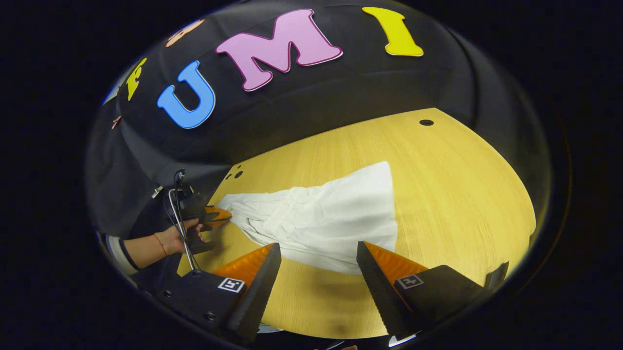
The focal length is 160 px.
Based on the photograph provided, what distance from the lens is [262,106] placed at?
1.724 ft

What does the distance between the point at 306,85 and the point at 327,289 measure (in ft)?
2.114

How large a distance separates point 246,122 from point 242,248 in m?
0.541

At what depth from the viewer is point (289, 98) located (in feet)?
1.656

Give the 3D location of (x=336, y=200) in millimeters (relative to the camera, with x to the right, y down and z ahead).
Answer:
(53, 54, 346)

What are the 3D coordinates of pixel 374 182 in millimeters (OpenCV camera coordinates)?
(127, 7, 305)

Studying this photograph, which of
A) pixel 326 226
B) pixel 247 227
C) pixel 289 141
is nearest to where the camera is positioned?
pixel 326 226

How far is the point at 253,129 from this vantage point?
617mm

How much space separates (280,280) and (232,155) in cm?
72.3

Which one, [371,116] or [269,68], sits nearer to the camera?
[269,68]

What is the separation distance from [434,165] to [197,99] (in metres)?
0.855

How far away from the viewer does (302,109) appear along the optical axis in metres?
0.548

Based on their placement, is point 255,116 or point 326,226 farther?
point 255,116

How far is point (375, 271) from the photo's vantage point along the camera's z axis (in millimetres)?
91

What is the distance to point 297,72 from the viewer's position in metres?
0.414

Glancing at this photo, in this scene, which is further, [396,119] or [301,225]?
[396,119]

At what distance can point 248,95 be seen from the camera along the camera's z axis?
47.6 cm

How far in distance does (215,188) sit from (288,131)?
0.613 m

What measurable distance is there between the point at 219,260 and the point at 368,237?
418 millimetres

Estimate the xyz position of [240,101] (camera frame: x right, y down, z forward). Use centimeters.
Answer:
(-27.9, -34.3, 49.3)

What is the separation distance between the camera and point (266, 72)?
405mm

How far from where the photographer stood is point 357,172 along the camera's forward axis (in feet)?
1.132

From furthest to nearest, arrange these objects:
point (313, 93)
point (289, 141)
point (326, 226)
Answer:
point (289, 141) > point (313, 93) > point (326, 226)
